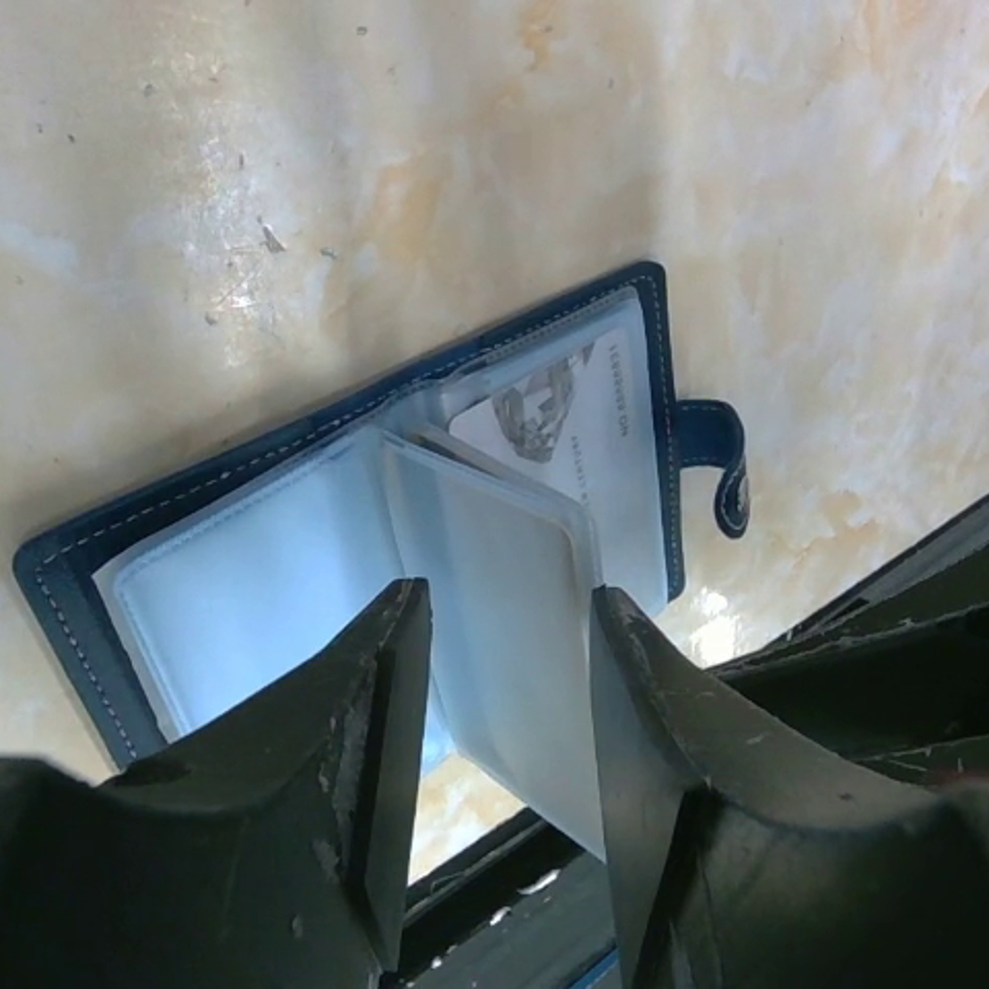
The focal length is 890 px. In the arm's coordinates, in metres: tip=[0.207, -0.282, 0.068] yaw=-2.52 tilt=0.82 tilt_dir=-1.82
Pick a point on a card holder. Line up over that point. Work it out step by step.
Card holder: at (266, 526)
Going straight down, the gripper lands at: (372, 531)
Gap right in the picture ≈ -0.020 m
Gap up in the picture ≈ 0.005 m
Picture right, in the arm's axes = (cos(yaw), sin(yaw)) = (cos(-2.52), sin(-2.52)) = (-0.813, -0.582)
Picture up, in the arm's axes = (-sin(yaw), cos(yaw)) = (0.582, -0.813)
Move = gap right × picture right + gap up × picture up = -0.020 × (-0.813, -0.582) + 0.005 × (0.582, -0.813) = (0.019, 0.008) m
Goal = tip + move = (0.207, -0.282) + (0.019, 0.008) = (0.226, -0.274) m
Length of the move = √(0.019² + 0.008²) = 0.021 m
Already lined up (within 0.02 m)? 0.021 ≥ 0.02, so no
